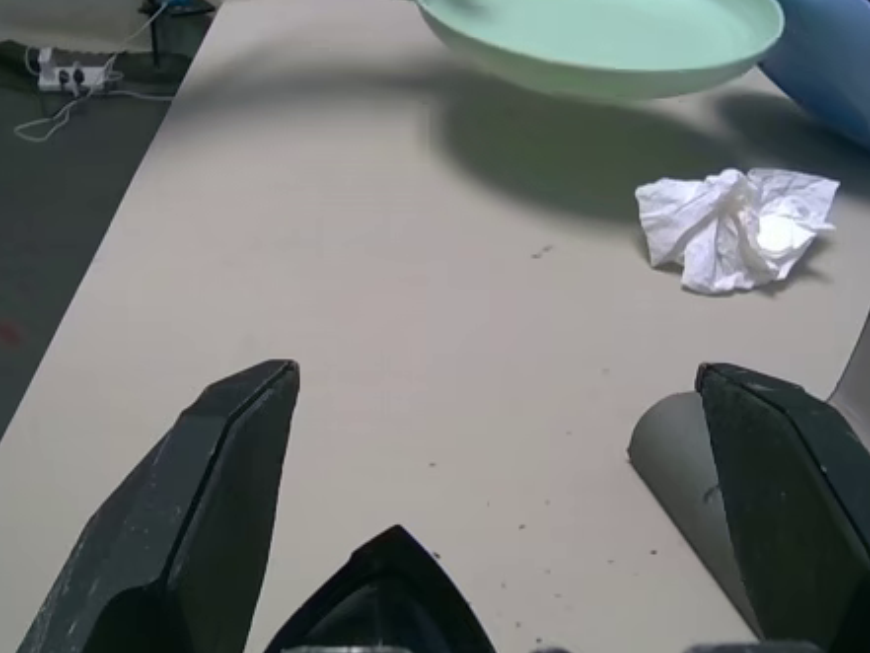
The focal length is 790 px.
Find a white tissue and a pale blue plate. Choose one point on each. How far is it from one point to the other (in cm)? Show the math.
White tissue: at (738, 227), depth ≈ 34.5 cm
Pale blue plate: at (849, 66), depth ≈ 41.2 cm
Gap in the image plane ≈ 12.8 cm
Depth gap = 41.2 − 34.5 = 6.7 cm
Total distance = √(gap in the image plane² + depth gap²) = √(12.8² + 6.7²) = 14.4 cm
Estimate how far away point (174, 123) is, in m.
0.399
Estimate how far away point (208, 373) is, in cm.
25.4
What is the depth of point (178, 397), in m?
0.243
